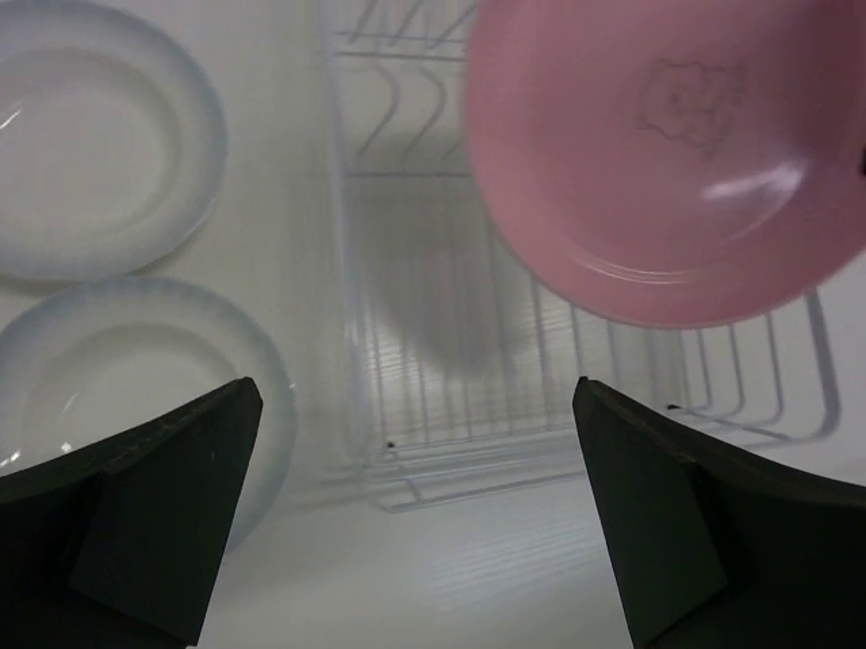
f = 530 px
Prompt: Lateral shift needed to align the end effector with the rack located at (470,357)?
(1) left 3.2 centimeters
(2) right 3.2 centimeters
Response: 2

Prompt: What's the distance between the gripper's fingertips and the pink plate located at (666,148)?
(1) 8.6 centimeters
(2) 17.4 centimeters
Response: 2

Prompt: What is the remaining forward travel for the fingers to reach the rack?
(1) 15.4 centimeters
(2) 26.6 centimeters
Response: 1

